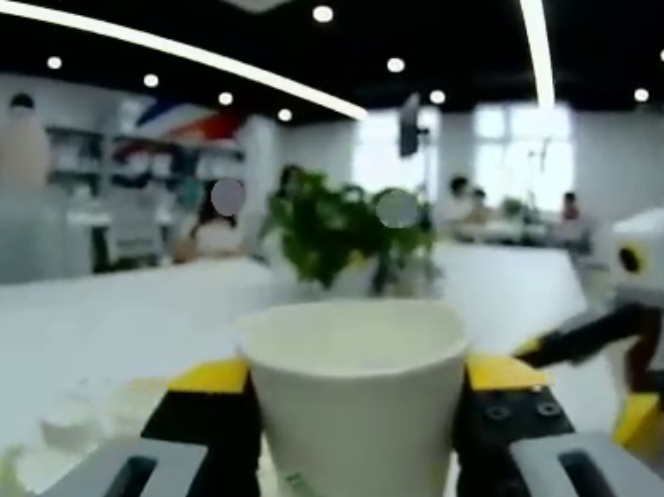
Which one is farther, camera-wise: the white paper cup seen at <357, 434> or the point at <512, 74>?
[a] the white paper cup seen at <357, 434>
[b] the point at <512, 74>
b

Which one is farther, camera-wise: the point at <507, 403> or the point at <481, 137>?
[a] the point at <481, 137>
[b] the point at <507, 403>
a

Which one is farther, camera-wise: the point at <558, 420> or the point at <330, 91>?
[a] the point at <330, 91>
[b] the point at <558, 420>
a

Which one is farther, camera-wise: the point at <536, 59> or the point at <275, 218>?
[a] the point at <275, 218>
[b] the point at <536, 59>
b

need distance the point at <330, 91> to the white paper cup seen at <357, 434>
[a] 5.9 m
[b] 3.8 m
a

